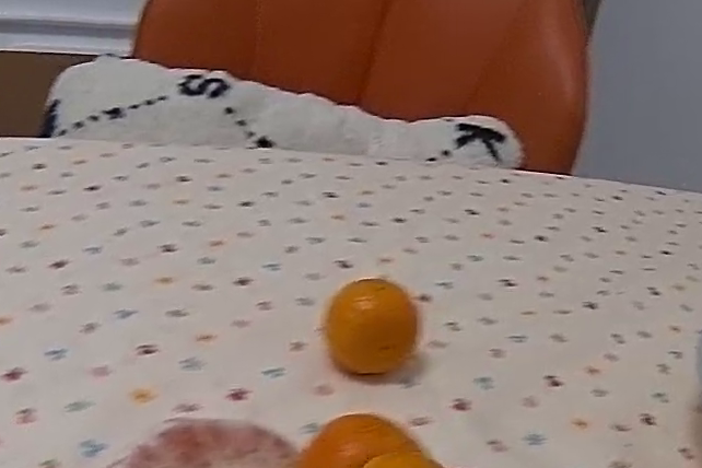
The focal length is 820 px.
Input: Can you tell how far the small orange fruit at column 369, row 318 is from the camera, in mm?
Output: approx. 318 mm
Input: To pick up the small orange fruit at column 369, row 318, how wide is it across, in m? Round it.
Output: approx. 0.04 m
